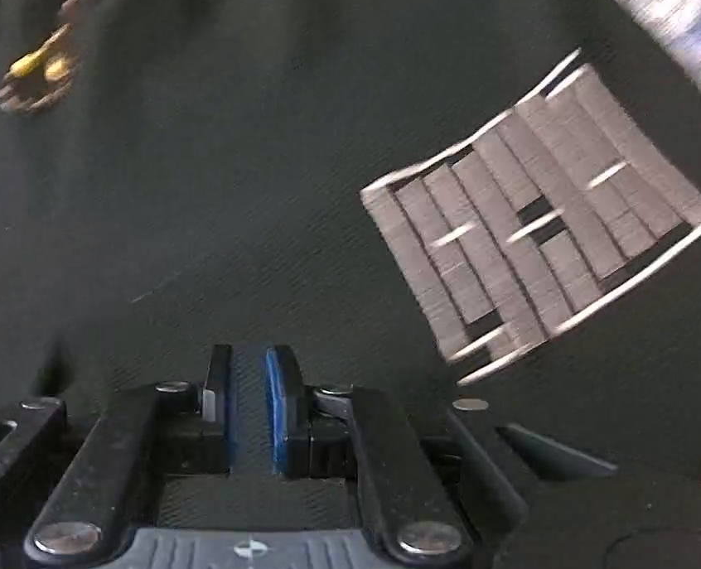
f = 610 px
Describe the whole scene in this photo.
A black robotic gripper with blue-lined fingertips reaches in from the bottom edge over a dark fabric surface. To the upper right lies a flat panel of greyish strips with pale bars across it and along two edges. A small brown and yellow object sits in the top left corner, and a patch of pale, bluish material shows in the top right.
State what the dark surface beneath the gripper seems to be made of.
It seems to be made of woven fabric.
What is the Euclidean distance between the surface at x=294, y=45 and the surface at x=632, y=228, in m?
0.166
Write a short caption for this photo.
Robot gripper above a dark cloth
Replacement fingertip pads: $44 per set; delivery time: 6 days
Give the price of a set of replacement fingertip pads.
$44 per set
